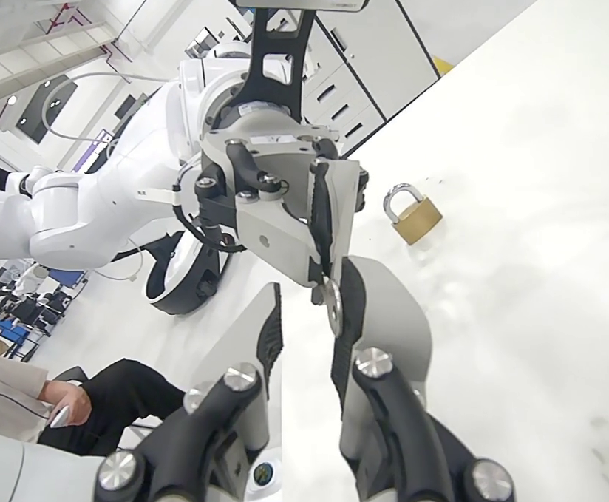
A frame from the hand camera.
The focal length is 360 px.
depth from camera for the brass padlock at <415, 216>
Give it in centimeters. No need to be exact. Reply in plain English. The z-distance from the camera to the brass padlock at <415, 216> is 36 cm.
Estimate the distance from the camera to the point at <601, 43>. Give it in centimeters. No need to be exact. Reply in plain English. The point at <601, 43> has a depth from the camera of 36 cm.
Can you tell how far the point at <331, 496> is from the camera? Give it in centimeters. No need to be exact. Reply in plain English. Seen from the camera, the point at <331, 496> lies at a depth of 25 cm.
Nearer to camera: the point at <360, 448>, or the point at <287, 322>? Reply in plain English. Depth-wise, of the point at <360, 448> and the point at <287, 322>, the nearer is the point at <360, 448>.
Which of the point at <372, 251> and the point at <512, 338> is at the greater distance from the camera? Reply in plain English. Of the point at <372, 251> and the point at <512, 338>, the more distant from the viewpoint is the point at <372, 251>.
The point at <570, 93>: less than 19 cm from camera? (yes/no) no
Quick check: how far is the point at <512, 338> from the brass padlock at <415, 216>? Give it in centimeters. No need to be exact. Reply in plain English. A straight line from the point at <512, 338> to the brass padlock at <415, 216> would be 16 cm long.
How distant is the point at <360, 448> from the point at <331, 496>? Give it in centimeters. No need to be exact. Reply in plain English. Straight-line distance, the point at <331, 496> to the point at <360, 448>: 22 cm.
